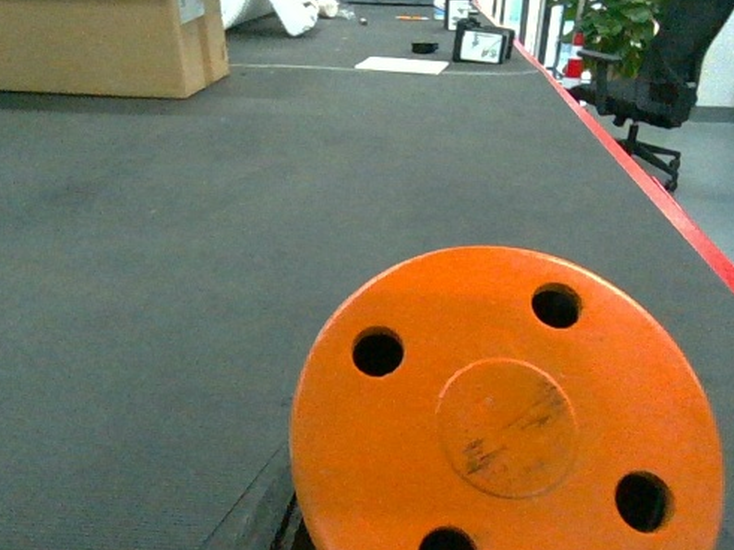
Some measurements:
The depth of the point at x=552, y=205 is 0.77 m.
Measured from the camera, the farther of the point at x=571, y=118 and the point at x=603, y=458 is the point at x=571, y=118.
The distance from the camera to the point at x=204, y=322 is 0.52 m.
The estimated depth of the point at x=426, y=416 from the camera is 0.07 m.
